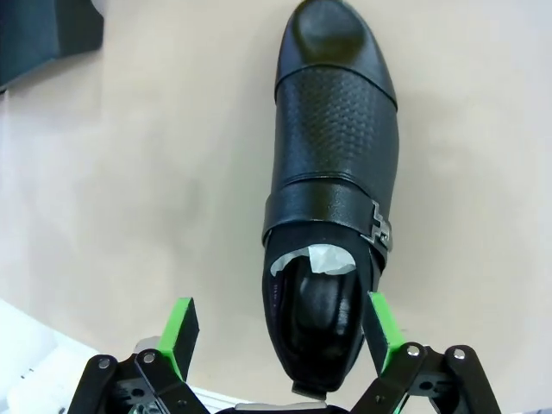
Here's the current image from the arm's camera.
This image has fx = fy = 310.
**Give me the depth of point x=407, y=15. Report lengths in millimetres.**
193

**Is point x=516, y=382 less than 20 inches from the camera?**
yep

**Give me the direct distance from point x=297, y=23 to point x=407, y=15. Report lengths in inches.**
3.5

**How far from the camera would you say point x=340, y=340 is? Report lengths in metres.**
0.163

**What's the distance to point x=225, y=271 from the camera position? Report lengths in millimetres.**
285

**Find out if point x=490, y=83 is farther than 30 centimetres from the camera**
nope

